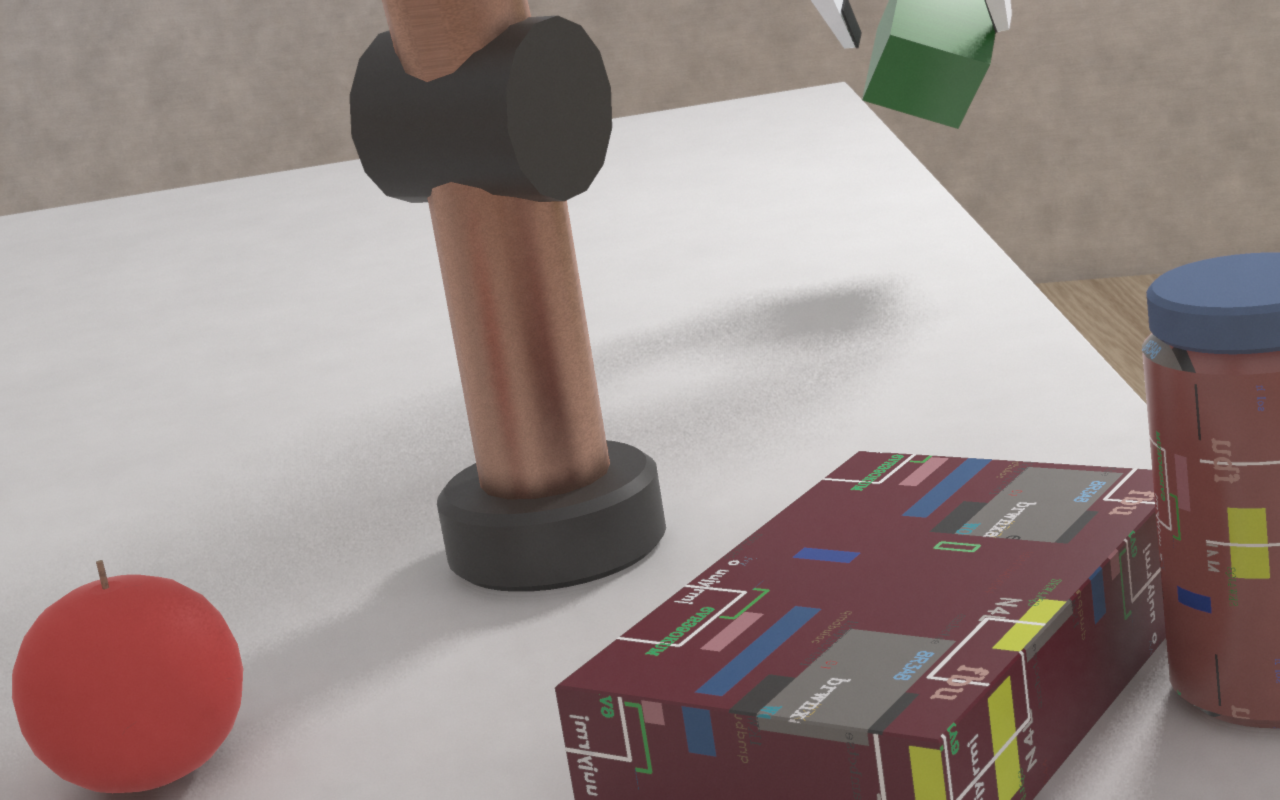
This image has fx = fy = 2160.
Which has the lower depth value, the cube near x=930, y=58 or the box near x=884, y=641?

the box

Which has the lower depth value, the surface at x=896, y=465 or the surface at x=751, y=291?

the surface at x=896, y=465

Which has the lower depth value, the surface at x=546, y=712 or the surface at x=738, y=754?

the surface at x=738, y=754

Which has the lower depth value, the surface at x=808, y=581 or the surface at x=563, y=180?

the surface at x=808, y=581

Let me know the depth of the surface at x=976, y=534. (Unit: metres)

about 0.757 m

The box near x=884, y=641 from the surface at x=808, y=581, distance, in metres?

about 0.060 m

